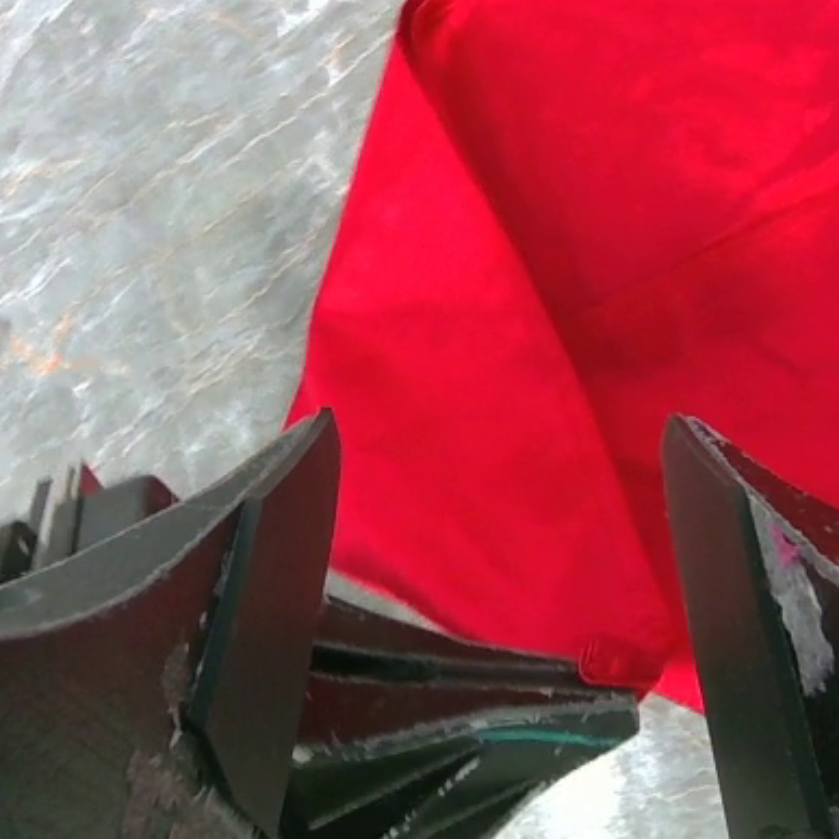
Sideways adjustment for the red cloth @ (723, 150)? Give it in cm. Answer in JSON. Use signs: + is right.
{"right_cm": 7.2}
Tell me the distance between the camera and the red cloth @ (723, 150). Give it in cm. Answer in JSON.
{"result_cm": 27.4}
